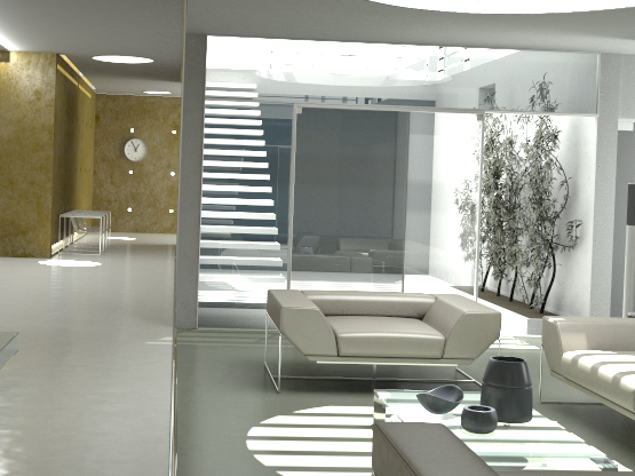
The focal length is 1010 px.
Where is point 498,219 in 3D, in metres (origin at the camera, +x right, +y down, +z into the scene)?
(2.04, -0.22, 11.65)

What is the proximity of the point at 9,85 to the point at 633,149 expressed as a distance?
997 cm

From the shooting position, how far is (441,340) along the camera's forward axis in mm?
6790

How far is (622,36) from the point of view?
340 inches

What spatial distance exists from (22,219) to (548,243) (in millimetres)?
8999

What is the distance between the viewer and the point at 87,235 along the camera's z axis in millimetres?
22494

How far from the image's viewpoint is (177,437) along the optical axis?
214 inches

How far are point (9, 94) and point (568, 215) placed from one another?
9.42m

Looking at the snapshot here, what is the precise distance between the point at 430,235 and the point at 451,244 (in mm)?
215

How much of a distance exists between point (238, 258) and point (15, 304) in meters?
2.67

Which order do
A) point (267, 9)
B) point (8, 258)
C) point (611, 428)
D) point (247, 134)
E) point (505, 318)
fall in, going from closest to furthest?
1. point (611, 428)
2. point (267, 9)
3. point (247, 134)
4. point (505, 318)
5. point (8, 258)

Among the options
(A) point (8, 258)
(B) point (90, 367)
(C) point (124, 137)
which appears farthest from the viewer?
(C) point (124, 137)

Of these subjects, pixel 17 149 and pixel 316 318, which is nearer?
pixel 316 318

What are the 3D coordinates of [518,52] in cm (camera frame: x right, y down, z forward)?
(188, -174, 959)

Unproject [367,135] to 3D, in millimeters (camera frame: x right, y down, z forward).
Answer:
(462, -947, 9394)

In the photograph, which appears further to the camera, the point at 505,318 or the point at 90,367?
the point at 505,318

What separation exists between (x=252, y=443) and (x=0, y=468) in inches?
52.3

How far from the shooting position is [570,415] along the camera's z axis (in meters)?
6.44

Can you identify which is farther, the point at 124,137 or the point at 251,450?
the point at 124,137

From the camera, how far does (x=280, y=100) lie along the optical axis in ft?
30.5

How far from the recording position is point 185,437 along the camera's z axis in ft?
17.8

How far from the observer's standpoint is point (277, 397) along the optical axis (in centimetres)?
654

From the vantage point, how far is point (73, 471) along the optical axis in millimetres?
4713
